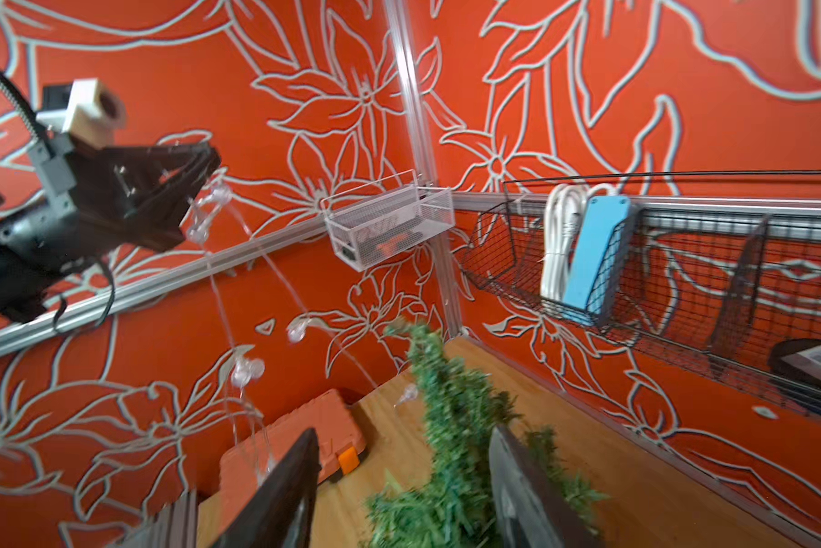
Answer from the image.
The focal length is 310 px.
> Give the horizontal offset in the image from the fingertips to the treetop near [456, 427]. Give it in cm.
It's 3.0cm right.
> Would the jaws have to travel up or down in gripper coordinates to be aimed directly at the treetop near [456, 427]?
Move down.
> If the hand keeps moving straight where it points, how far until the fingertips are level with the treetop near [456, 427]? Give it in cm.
About 6.3cm along the axis.
